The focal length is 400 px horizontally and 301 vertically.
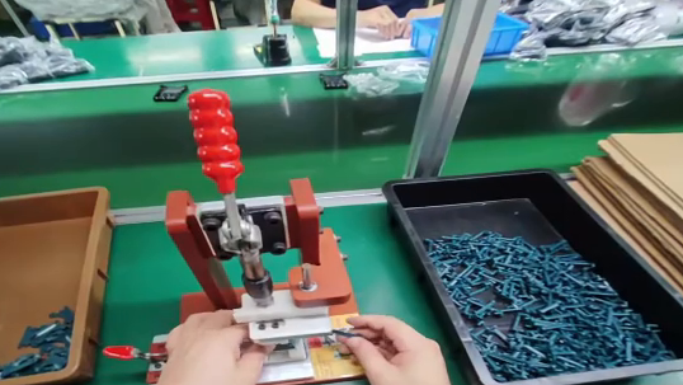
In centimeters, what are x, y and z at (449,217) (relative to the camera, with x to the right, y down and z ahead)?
(15.6, 5.0, 60.0)

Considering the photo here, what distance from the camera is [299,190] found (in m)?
0.311

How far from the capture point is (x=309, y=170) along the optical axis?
1.468 meters

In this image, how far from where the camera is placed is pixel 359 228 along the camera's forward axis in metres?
0.568

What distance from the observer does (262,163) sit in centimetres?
161.4

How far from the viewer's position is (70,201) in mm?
580

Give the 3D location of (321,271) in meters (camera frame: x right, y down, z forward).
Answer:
(-0.017, 0.088, 0.333)

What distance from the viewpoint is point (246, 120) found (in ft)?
4.850

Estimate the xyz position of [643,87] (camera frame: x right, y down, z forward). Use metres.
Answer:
(0.938, -0.404, 1.504)

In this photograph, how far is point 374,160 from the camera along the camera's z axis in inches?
49.59

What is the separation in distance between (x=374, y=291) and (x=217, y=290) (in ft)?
0.823

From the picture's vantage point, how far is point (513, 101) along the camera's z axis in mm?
1621

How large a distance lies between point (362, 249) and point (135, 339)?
33.4 centimetres

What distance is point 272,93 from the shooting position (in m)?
1.286

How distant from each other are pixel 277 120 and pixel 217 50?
2930 mm
